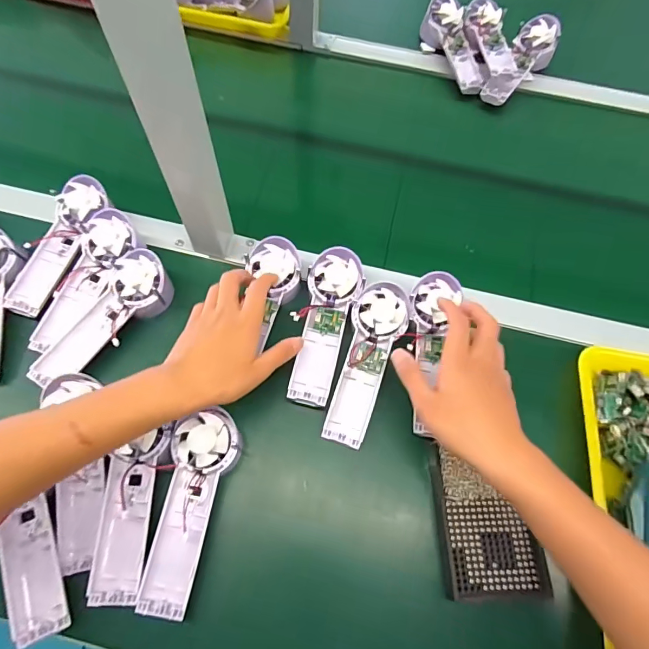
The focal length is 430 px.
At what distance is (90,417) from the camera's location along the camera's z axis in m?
0.30

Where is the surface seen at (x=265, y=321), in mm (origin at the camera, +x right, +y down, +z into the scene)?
(-64, -3, 467)

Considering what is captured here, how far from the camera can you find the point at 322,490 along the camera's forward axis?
0.42 m

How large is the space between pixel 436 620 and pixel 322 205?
0.87 meters

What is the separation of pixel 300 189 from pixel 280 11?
0.36 m

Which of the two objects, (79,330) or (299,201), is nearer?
(79,330)

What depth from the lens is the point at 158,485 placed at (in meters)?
0.39

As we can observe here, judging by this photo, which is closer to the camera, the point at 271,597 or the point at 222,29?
the point at 271,597

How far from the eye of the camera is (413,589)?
39.6 centimetres

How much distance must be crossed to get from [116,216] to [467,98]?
563 millimetres

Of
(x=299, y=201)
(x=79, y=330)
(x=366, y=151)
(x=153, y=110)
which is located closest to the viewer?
(x=153, y=110)

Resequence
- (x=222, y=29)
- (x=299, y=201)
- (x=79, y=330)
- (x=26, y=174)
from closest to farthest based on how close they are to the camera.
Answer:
(x=79, y=330) < (x=222, y=29) < (x=299, y=201) < (x=26, y=174)

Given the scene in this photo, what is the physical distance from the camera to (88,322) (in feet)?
1.52

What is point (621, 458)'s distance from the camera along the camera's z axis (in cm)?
42.6

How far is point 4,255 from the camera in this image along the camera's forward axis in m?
0.48

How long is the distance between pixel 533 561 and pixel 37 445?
41.8cm

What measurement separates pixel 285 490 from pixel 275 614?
0.340ft

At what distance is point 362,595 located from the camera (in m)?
0.39

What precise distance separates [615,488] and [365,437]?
0.25 m

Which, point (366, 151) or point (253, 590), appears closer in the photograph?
point (253, 590)

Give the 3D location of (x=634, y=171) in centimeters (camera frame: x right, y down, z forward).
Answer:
(55.2, -27.3, 75.9)

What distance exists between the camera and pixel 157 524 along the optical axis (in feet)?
1.25

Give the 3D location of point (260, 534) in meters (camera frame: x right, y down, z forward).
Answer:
(-0.061, 0.200, 0.405)
